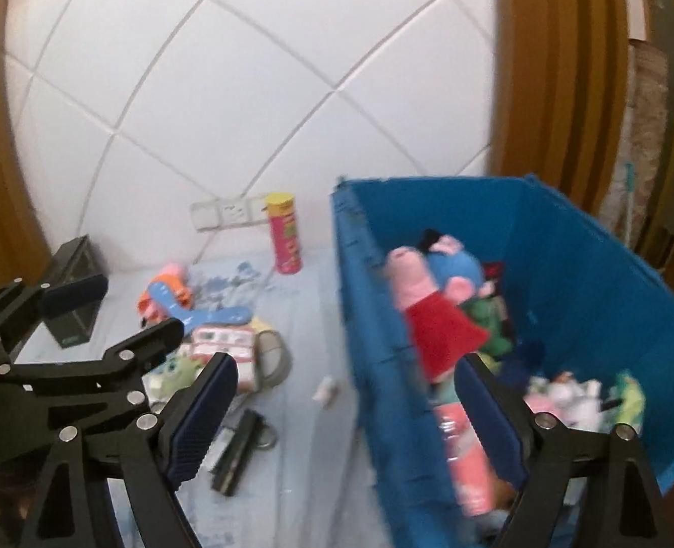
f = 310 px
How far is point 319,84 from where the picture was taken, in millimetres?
Roughly 645 millimetres.

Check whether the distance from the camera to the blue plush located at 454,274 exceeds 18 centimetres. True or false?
true

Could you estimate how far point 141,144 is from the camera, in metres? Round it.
The depth is 0.65 metres.

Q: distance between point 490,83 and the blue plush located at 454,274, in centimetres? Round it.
62 centimetres

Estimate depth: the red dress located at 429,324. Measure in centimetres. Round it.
About 39 centimetres from the camera.

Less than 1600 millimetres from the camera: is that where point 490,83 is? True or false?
true

